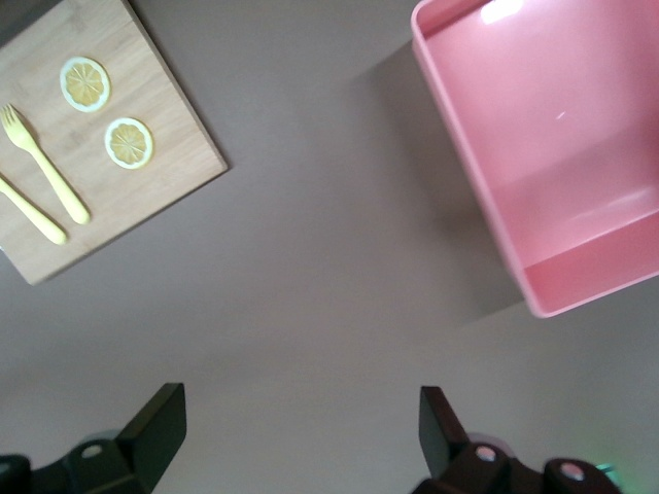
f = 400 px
Q1. what's the real distance the spot at pixel 564,357 to the spot at pixel 98,175
[cm]
A1. Approximately 64.8cm.

Q2. depth of the spot at pixel 98,175
[cm]
A2. Approximately 49.1cm.

Q3. Quick check: how far is the spot at pixel 475,464 from the spot at pixel 600,362 in cm?
A3. Approximately 54.3cm.

Q4. Camera-to-spot at pixel 564,357 range in cm?
A4. Approximately 52.8cm.

Q5. Tell me the distance from the viewpoint to the spot at pixel 475,464. [cm]
A5. Approximately 10.0cm.

Q6. What is the distance between the camera and the spot at pixel 538,156 in cm?
A6. Approximately 45.7cm.

Q7. Guess how far the spot at pixel 500,380 is from the lens. [cm]
A7. Approximately 54.6cm.

